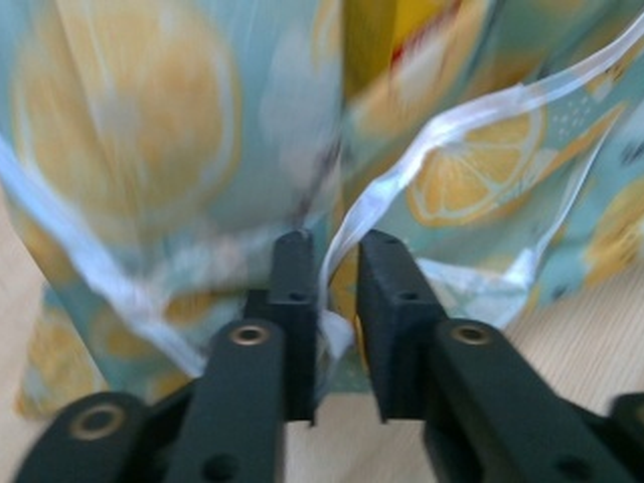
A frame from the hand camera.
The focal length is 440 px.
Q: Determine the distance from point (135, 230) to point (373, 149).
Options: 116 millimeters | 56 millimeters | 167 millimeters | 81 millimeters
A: 56 millimeters
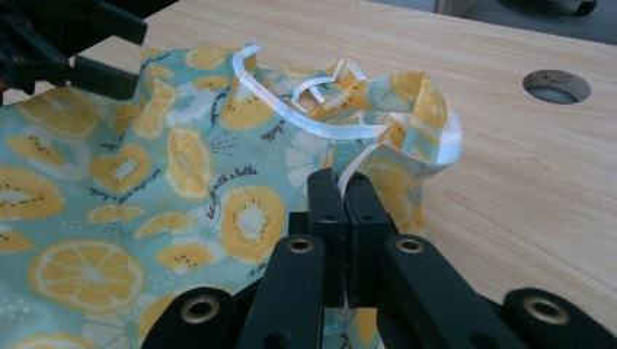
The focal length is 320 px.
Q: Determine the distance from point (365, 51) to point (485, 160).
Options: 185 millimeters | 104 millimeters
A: 185 millimeters
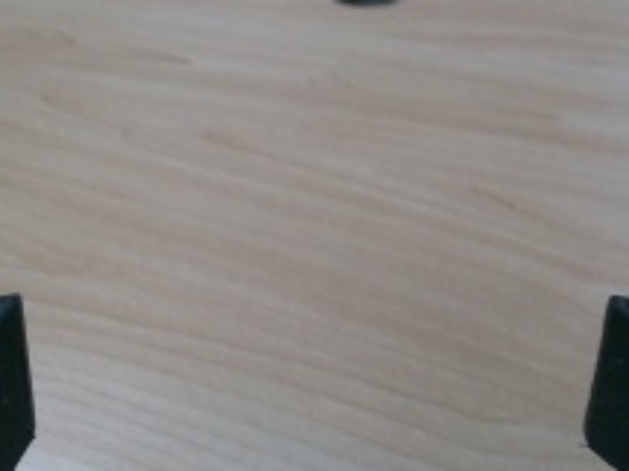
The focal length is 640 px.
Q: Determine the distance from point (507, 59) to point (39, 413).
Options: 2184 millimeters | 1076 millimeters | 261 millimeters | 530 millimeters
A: 261 millimeters
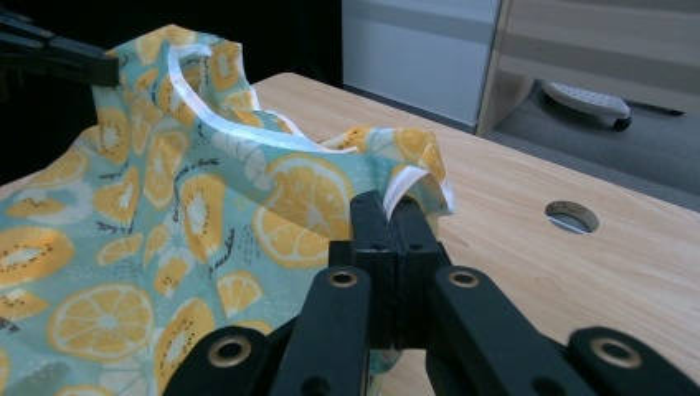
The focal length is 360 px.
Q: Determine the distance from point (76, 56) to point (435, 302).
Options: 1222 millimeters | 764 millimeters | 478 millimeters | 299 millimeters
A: 299 millimeters
